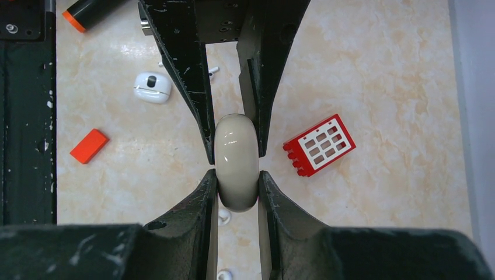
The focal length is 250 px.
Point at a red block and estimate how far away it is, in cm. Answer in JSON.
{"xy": [324, 143], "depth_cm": 40.0}
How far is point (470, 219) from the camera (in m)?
0.46
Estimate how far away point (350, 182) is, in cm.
43.6
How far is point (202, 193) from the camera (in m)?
0.10
